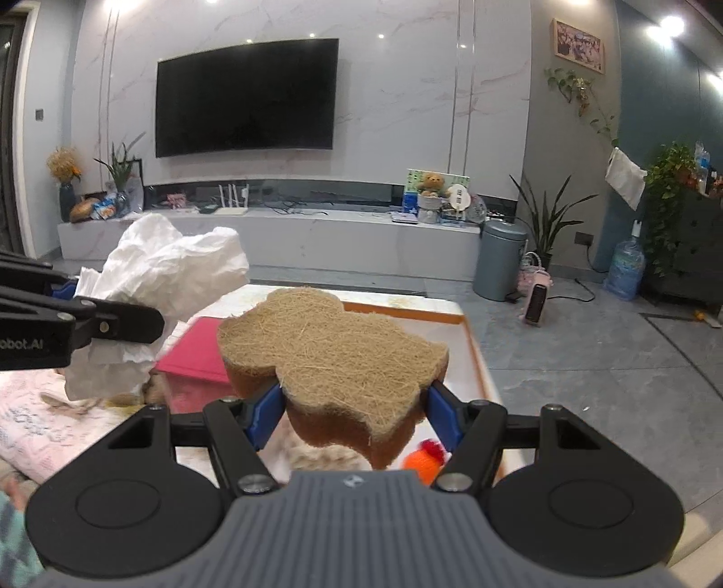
[request] Which is closer: the spot at (495, 252), the spot at (334, 339)?
[reply] the spot at (334, 339)
[request] Which is closer: the spot at (281, 325), the spot at (214, 367)?
[reply] the spot at (281, 325)
[request] Which is closer: the spot at (580, 105), the spot at (626, 443)?
[reply] the spot at (626, 443)
[request] Guess how far the spot at (509, 124) is from the lens. Say it as you would aloud.
[reply] one hundred sixty-three centimetres
